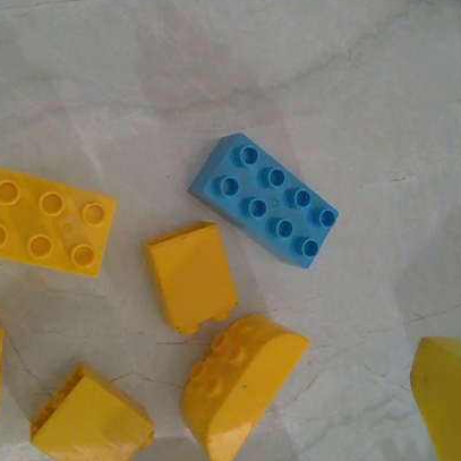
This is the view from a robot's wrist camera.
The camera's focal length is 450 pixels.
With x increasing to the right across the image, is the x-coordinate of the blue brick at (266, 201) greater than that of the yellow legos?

yes

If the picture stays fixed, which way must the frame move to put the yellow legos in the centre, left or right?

left

